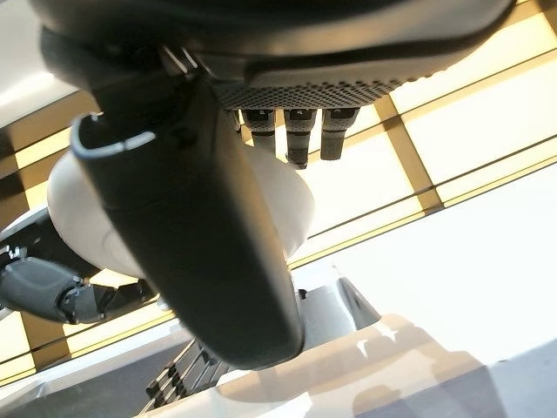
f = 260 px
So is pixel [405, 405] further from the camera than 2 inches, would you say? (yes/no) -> Yes.
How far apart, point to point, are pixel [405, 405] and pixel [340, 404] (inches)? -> 1.3
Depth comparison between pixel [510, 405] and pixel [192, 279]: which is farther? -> pixel [510, 405]
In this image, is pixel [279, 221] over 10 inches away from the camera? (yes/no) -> No.
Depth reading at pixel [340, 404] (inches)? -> 5.9
